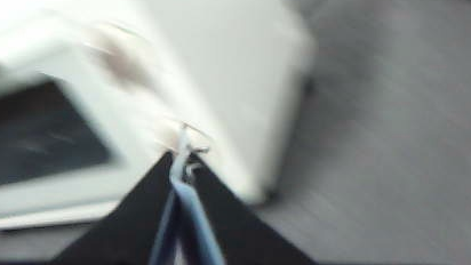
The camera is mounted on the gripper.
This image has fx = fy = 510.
- TCP to the oven at [196, 31] along tool axis: 207 millimetres.
- the oven at [196, 31] offset left or right: Right 10 millimetres.
